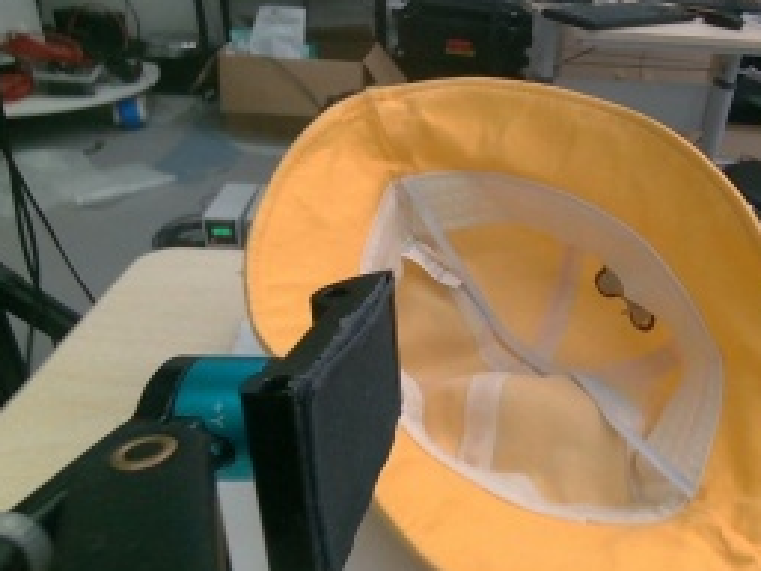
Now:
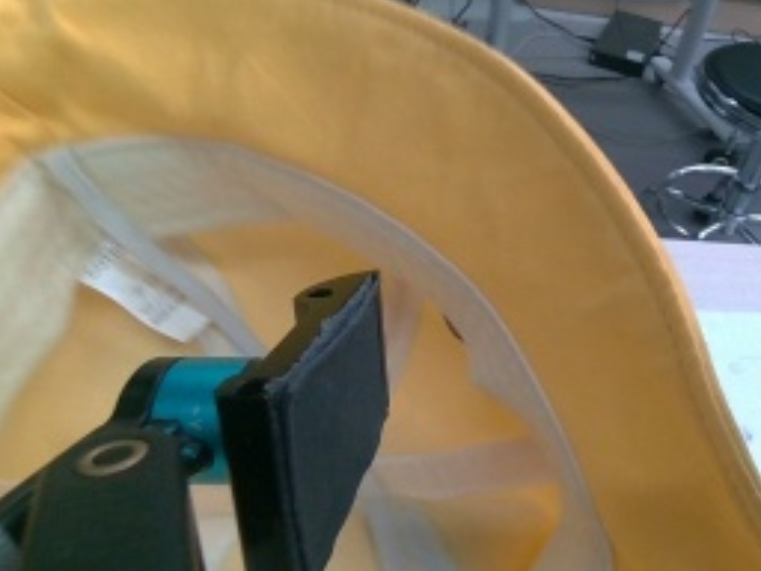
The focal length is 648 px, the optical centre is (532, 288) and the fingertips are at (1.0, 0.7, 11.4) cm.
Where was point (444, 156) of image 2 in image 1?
[617, 167]
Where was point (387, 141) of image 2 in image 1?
[584, 162]
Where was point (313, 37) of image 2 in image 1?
[544, 115]
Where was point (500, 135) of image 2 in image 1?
[648, 156]
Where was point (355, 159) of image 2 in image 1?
[566, 173]
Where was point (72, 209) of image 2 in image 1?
[409, 211]
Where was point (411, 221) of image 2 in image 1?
[597, 204]
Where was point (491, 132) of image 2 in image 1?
[643, 154]
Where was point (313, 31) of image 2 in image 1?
[544, 112]
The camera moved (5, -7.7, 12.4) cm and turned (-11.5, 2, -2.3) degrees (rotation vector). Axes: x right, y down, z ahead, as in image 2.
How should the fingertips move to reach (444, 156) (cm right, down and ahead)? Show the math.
In image 1: (617, 167)
Lens distortion: small
With the camera's turn undone = (617, 167) rotated by (11.5, -2, 2.3) degrees = (606, 29)
Shift in x = 606 - 444 = 162 px
Pixels from centre = 606 - 532 = 74 px
Depth = (focal length * move right - pixels from centre * move ahead) / shift = (648 * 5 - 74 * 12.4) / 162 = (3240 - 917.6) / 162 = 2322.4 / 162 = 14.3 cm
Right of the camera = (x - centre x) * depth / focal length = (444 - 532) * 14.3 / 648 = -1.9 cm
Down from the camera = (y - centre y) * depth / focal length = (156 - 288) * 14.3 / 648 = -2.9 cm
Offset = (right, down, depth) - fingertips = (-1.9, -2.9, 14.3) - (1.0, 0.7, 11.4) = (-2.9, -3.6, 2.9) cm
Would the fingertips close on that exact spot? no
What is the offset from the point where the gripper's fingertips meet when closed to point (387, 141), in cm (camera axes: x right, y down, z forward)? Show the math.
In image 1: (584, 162)
Lens distortion: small
With the camera's turn undone = (584, 162) rotated by (11.5, -2, 2.3) degrees = (572, 22)
Shift in x = 572 - 387 = 185 px
Pixels from centre = 572 - 532 = 40 px
Depth = (focal length * move right - pixels from centre * move ahead) / shift = (648 * 5 - 40 * 12.4) / 185 = (3240 - 496) / 185 = 2744 / 185 = 14.8 cm
Right of the camera = (x - centre x) * depth / focal length = (387 - 532) * 14.8 / 648 = -3.3 cm
Down from the camera = (y - centre y) * depth / focal length = (141 - 288) * 14.8 / 648 = -3.4 cm
Offset = (right, down, depth) - fingertips = (-3.3, -3.4, 14.8) - (1.0, 0.7, 11.4) = (-4.3, -4.1, 3.4) cm
Would the fingertips close on that exact spot? no
